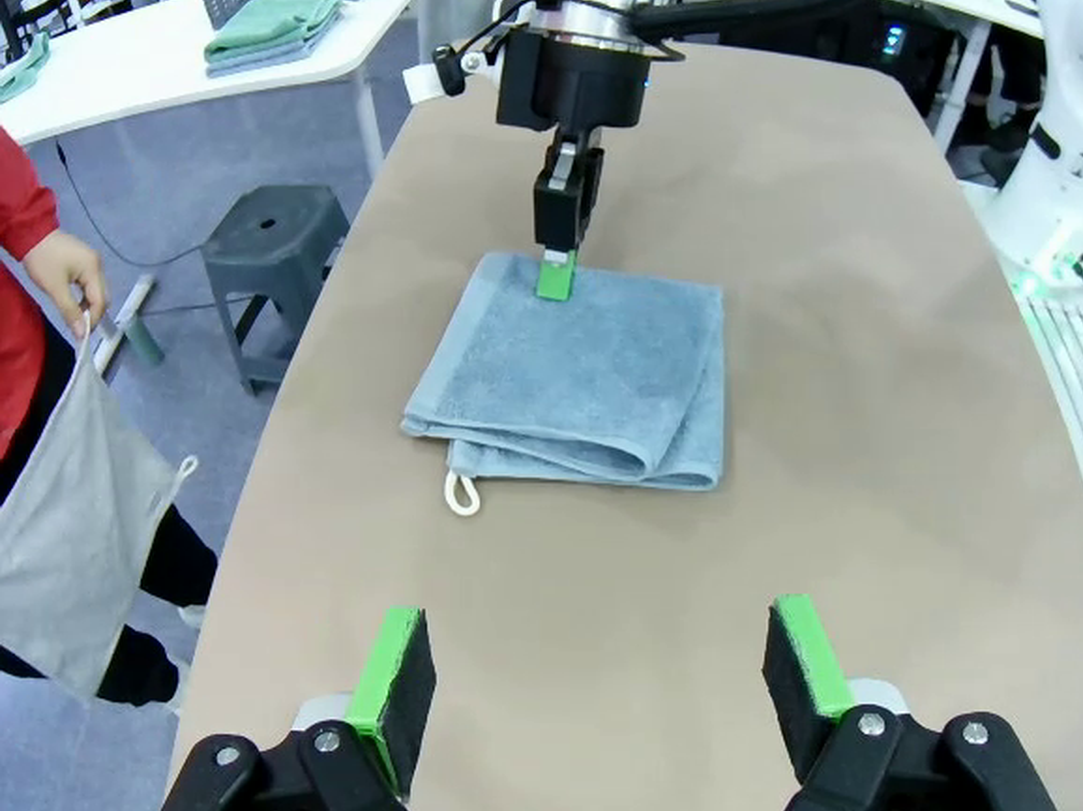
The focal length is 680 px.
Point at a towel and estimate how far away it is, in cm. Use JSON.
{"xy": [596, 386], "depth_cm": 44.8}
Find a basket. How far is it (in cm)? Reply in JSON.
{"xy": [227, 6], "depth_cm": 88.5}
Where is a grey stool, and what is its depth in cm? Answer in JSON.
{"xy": [268, 251], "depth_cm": 122.3}
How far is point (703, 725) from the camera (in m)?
0.334
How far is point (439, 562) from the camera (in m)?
0.383
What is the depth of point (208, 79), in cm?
77.9
